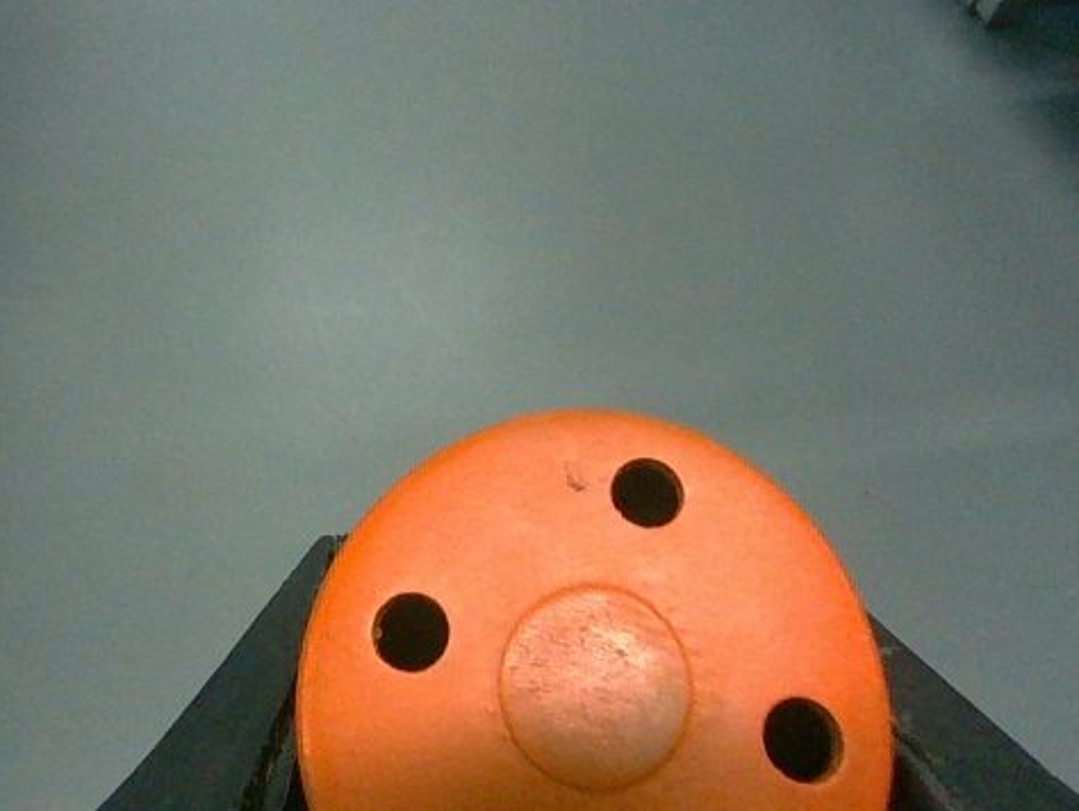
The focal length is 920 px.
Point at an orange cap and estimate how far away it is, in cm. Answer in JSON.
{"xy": [590, 666], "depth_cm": 6.8}
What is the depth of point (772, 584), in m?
0.071
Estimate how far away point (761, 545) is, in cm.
7.2
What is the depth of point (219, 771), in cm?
6.4
